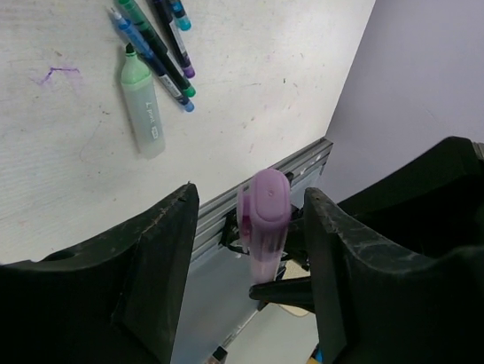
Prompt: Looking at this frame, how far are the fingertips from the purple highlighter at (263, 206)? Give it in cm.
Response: Looks like 3.5 cm.

